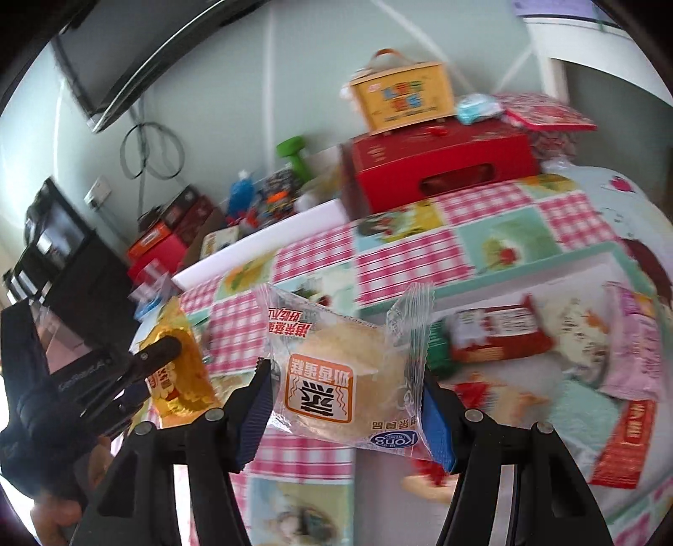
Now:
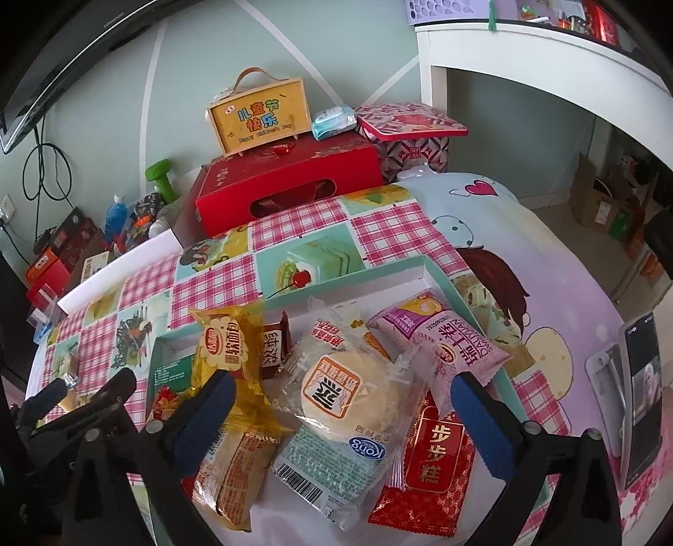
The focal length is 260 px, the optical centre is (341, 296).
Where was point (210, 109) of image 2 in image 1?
[352, 86]
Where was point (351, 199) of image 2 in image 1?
[529, 185]
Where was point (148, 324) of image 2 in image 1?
[325, 297]
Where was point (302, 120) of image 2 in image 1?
[445, 103]
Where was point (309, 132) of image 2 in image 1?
[454, 117]
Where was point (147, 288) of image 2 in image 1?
[314, 259]
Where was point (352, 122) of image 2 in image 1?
[498, 109]
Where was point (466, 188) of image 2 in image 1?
[611, 183]
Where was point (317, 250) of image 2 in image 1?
[516, 230]
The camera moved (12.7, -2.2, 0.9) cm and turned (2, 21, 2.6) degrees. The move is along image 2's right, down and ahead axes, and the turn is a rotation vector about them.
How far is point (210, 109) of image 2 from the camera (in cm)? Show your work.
Same point in image 1: (352, 86)
Lens distortion: too large to triangulate
Depth by eye ~ 37.1 cm
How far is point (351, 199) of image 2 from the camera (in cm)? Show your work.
Same point in image 1: (529, 185)
Lens distortion: too large to triangulate
Depth by eye ~ 33.6 cm
